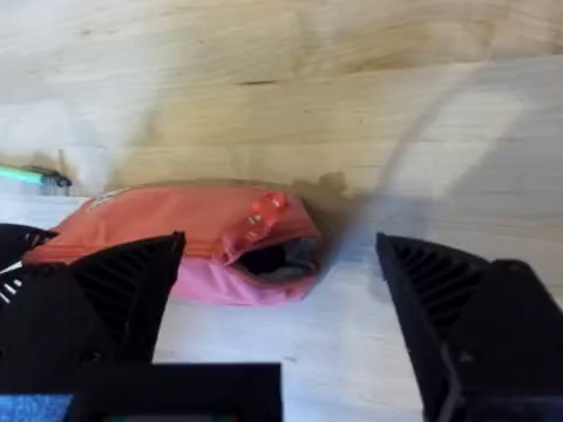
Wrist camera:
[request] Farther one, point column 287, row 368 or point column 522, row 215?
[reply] It's point column 287, row 368.
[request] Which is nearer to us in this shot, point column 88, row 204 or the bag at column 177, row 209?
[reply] The bag at column 177, row 209 is the nearer one.
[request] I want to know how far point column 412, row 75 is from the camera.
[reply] 26.8 centimetres from the camera.
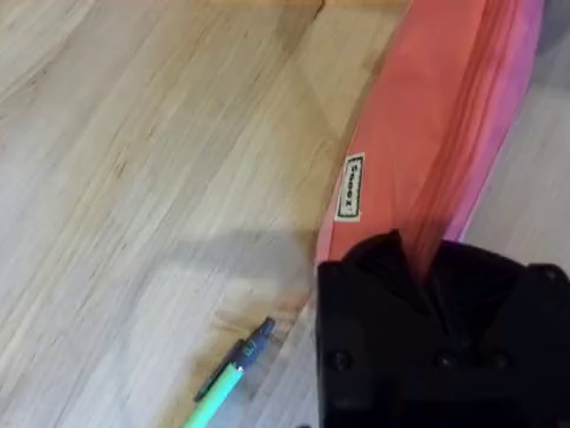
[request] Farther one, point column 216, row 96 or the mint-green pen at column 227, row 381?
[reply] It's point column 216, row 96.
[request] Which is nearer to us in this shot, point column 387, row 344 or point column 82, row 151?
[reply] Point column 387, row 344 is the nearer one.
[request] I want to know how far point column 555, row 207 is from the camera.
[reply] 26.7 centimetres from the camera.
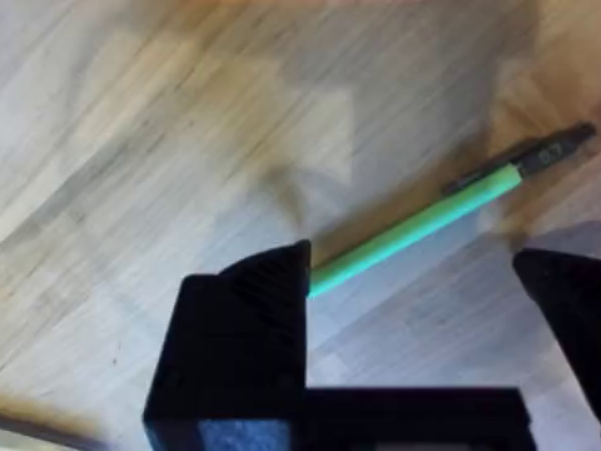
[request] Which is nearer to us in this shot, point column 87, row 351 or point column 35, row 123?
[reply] Point column 35, row 123 is the nearer one.
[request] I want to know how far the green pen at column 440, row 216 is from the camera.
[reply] 19.4 centimetres from the camera.
